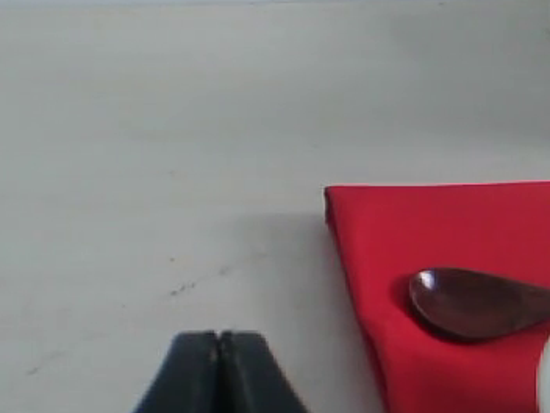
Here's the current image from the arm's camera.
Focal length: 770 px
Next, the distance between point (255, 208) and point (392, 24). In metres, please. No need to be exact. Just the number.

0.29

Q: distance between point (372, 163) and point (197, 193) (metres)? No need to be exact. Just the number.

0.11

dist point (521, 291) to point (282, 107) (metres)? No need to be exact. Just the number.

0.23

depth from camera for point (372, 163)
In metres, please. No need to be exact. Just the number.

0.48

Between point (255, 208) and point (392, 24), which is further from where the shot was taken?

point (392, 24)

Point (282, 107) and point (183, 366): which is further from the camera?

point (282, 107)

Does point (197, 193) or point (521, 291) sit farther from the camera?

point (197, 193)

